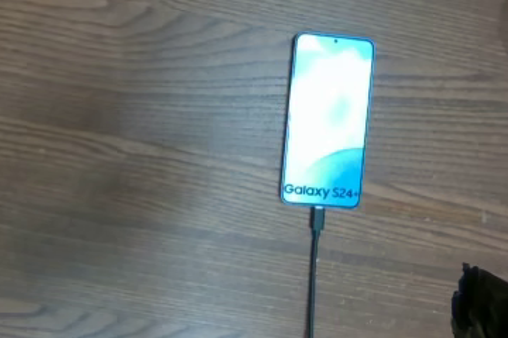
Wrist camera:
Give an estimate of the overall length of the phone located at 330,82.
Answer:
Approx. 6.2 inches
Is the phone located at 330,82's width bigger than 4 inches? Return a boolean.
Answer:
False
